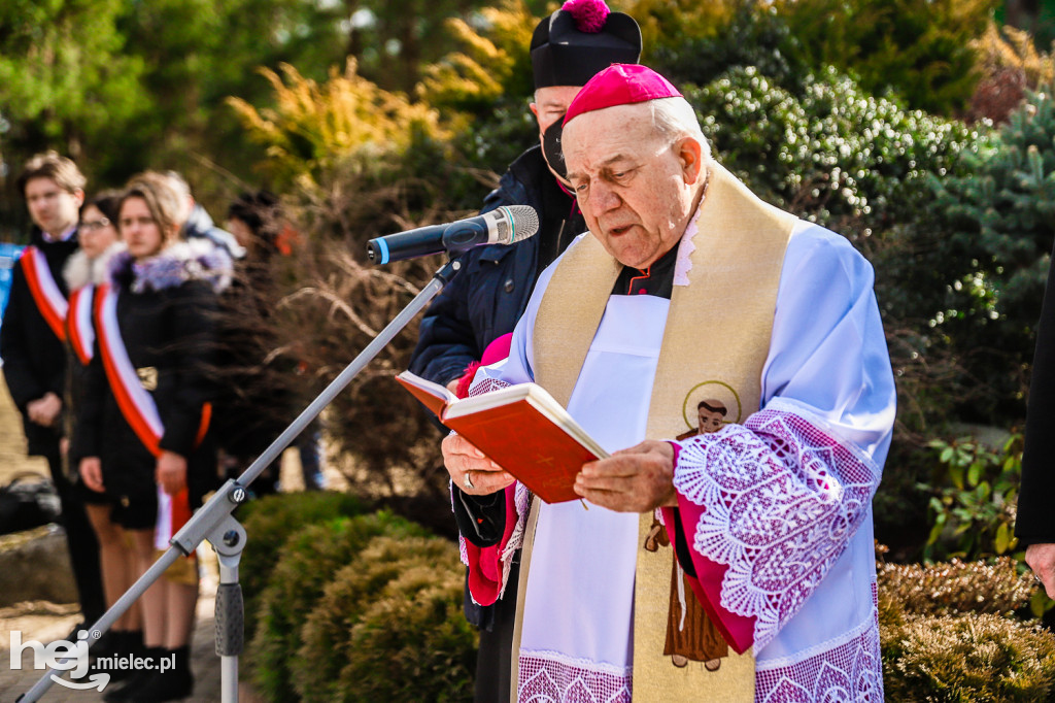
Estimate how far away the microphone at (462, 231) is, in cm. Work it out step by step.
Opposite edges: (369, 259), (537, 217)
Real size parallel to the image plane ≈ 39.2 cm
Apparent size = √((537 − 369)² + (259 − 217)²) = 173 px
Focal length ≈ 990 px
Distance = focal length × real size / apparent size = 990 × 39.2 / 173 = 224.3 cm
